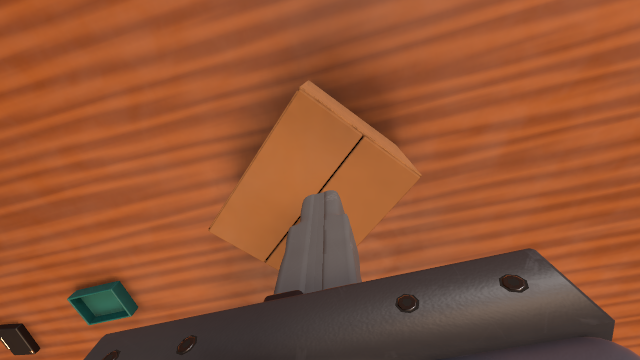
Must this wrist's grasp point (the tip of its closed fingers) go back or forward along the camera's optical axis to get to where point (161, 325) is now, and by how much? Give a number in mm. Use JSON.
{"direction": "back", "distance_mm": 84}

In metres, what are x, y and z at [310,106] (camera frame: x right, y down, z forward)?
(-0.006, -0.049, 0.185)

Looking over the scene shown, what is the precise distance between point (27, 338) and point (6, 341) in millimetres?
29

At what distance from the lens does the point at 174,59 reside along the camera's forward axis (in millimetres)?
257

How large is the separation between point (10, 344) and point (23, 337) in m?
0.03

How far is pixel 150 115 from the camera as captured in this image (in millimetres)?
277

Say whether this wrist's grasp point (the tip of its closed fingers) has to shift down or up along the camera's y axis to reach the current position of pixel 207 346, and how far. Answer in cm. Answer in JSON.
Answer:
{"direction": "down", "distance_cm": 2.1}

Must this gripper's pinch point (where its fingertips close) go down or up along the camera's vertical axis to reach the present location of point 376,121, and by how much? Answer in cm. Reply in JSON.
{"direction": "up", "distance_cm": 7.4}

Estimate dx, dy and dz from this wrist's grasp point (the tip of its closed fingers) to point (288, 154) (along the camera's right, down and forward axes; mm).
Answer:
(-25, -34, 43)

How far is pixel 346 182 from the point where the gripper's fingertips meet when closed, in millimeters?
55

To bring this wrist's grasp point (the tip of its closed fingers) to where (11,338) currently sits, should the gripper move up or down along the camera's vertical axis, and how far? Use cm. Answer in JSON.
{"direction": "down", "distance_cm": 21.4}

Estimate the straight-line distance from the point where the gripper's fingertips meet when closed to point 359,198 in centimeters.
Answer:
6.1

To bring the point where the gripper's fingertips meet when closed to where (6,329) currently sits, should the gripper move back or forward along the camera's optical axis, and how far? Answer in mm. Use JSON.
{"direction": "forward", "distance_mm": 235}

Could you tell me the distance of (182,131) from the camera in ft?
0.93

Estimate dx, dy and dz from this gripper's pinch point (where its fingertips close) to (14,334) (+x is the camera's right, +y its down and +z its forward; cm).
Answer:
(-44.1, 20.6, 23.8)

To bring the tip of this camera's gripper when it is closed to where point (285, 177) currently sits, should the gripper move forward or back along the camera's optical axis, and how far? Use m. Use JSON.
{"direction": "forward", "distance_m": 0.050}

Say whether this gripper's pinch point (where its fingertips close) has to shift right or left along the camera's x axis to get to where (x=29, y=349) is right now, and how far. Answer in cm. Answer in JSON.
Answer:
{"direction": "left", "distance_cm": 43.2}

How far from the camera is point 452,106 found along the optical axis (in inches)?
10.49

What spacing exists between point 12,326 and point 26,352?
0.161 ft

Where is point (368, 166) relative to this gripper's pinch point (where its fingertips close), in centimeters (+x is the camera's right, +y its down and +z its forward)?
(3.3, -2.6, 4.5)
